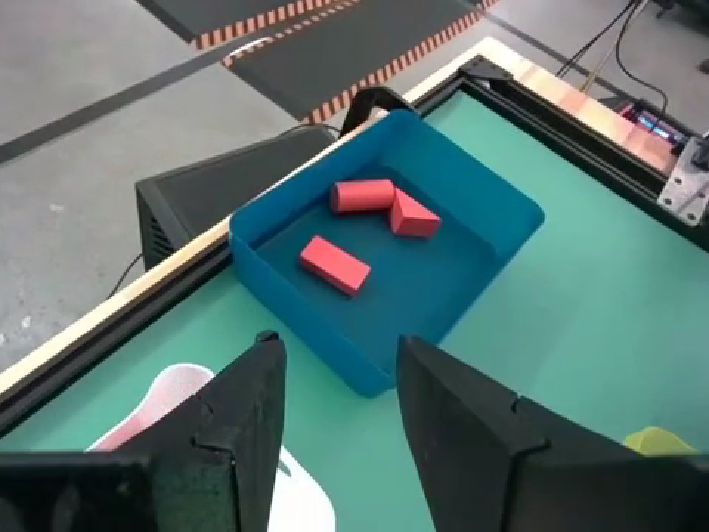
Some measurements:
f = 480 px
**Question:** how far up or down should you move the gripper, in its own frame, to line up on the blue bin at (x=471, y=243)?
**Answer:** 8.7cm down

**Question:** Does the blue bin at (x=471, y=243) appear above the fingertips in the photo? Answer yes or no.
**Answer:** yes

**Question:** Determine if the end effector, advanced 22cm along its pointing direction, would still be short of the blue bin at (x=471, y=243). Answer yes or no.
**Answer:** yes

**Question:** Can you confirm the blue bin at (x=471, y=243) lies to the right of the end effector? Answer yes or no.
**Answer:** yes

